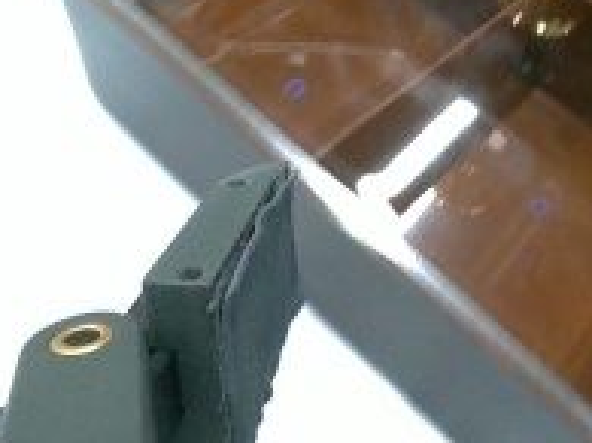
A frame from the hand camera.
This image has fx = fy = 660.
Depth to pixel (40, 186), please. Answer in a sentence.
I'd estimate 222 mm.
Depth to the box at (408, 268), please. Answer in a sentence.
I'd estimate 142 mm.
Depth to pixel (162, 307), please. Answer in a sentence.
I'd estimate 75 mm.
